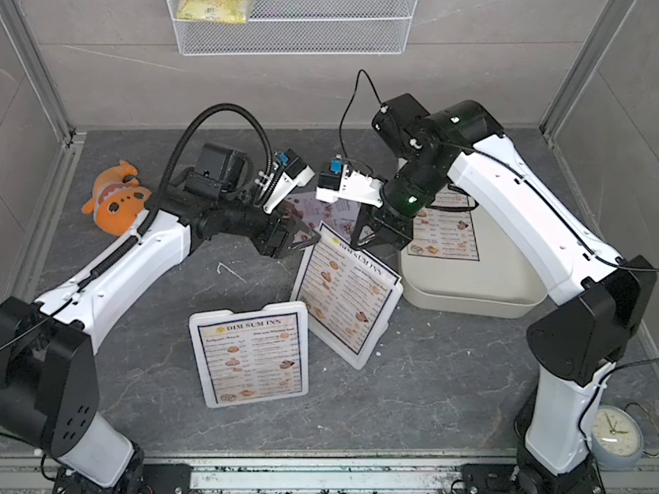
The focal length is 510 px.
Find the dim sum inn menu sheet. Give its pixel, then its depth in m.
(259, 357), 0.769 m
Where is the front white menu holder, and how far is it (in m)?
(250, 356), 0.768 m
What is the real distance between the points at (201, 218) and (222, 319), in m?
0.184
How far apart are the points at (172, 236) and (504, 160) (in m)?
0.373
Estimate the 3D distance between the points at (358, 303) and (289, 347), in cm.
13.1
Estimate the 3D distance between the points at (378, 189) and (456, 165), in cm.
15.0
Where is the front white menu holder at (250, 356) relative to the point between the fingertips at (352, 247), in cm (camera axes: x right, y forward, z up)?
-15.3, 0.6, -16.6
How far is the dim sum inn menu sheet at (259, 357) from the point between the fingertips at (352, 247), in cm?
21.9
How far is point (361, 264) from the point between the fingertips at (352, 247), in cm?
3.0
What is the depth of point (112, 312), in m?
0.504
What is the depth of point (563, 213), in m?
0.516
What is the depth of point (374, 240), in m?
0.735
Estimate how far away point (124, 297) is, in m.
0.519
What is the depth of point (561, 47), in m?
1.103
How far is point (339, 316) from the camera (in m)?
0.844
